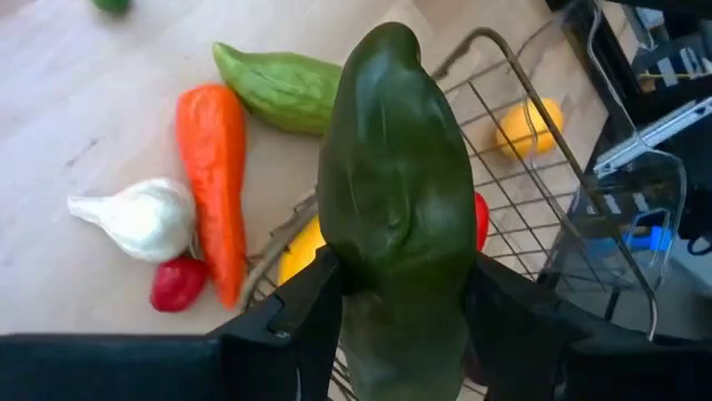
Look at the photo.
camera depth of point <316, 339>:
7.3 centimetres
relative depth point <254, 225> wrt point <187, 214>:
5.1 centimetres
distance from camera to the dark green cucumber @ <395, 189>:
8.2 centimetres
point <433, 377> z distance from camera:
10.6 centimetres
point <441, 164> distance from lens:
8.2 centimetres
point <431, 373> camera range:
10.5 centimetres
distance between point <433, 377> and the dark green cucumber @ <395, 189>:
6.1 centimetres
